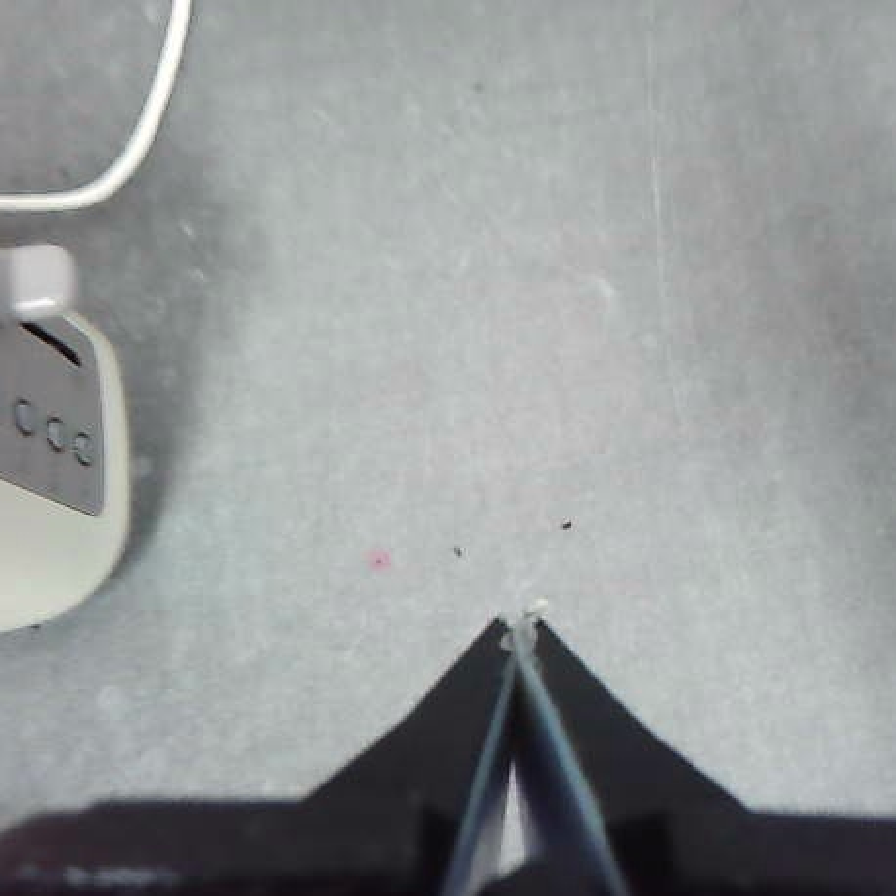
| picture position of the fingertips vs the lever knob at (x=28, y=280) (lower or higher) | lower |
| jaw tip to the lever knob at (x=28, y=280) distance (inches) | 10 |
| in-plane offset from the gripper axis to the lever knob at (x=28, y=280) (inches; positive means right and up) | -7, 1 |
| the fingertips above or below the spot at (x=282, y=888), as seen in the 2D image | above |
